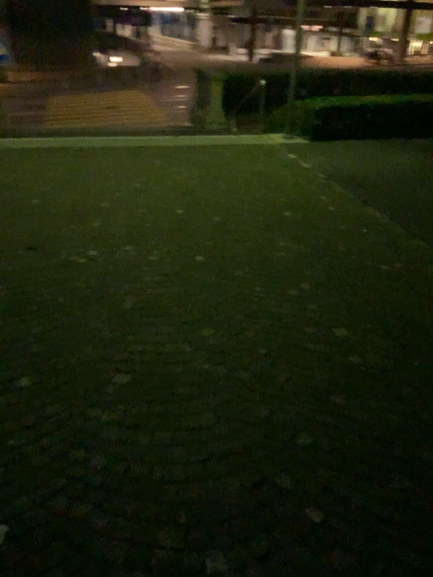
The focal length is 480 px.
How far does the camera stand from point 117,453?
7.73ft

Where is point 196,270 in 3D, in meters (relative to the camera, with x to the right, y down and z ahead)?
(-0.17, -0.10, 4.12)

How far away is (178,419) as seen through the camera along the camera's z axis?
8.48 ft

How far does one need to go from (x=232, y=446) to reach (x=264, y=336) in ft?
3.30

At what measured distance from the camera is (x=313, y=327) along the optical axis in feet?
11.1

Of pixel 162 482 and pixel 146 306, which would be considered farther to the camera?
pixel 146 306

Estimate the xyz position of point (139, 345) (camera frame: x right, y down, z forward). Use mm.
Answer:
(-494, 408, 3150)

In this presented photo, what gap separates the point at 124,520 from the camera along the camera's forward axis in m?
2.04

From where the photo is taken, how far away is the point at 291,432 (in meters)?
2.52

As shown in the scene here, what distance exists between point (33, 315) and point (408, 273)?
3061mm

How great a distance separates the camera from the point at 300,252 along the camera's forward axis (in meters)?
4.48

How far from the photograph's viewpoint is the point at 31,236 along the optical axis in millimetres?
4668

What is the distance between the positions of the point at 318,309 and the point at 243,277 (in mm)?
719

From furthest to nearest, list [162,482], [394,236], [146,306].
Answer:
[394,236], [146,306], [162,482]

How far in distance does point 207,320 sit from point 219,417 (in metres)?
0.95

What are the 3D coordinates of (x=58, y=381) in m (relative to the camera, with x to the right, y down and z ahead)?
(-0.91, 0.57, 2.81)

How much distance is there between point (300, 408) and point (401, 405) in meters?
0.57

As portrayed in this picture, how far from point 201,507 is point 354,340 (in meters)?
1.62

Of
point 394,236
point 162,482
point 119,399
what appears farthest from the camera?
point 394,236

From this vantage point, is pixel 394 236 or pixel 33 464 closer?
pixel 33 464

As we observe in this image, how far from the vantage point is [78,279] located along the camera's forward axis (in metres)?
3.90

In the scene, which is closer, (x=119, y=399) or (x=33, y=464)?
(x=33, y=464)

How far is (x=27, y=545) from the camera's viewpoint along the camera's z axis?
1.93 metres
